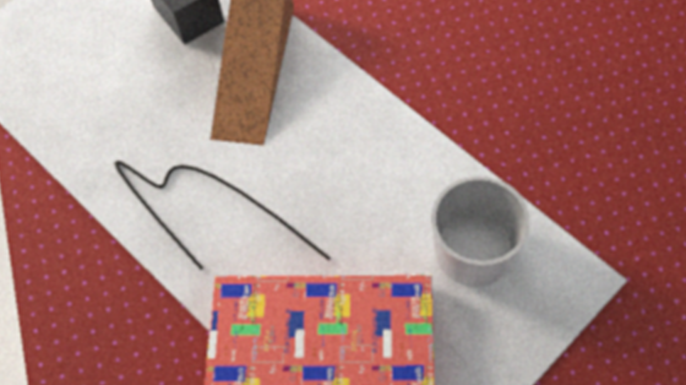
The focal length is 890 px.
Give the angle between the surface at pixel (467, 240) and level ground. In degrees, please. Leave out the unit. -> 0
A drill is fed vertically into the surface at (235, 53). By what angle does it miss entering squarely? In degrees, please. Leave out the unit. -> 19
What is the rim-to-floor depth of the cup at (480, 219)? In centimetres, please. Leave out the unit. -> 5.0
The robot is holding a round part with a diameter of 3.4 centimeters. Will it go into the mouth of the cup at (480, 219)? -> Yes.
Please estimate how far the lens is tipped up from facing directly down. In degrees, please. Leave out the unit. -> 28
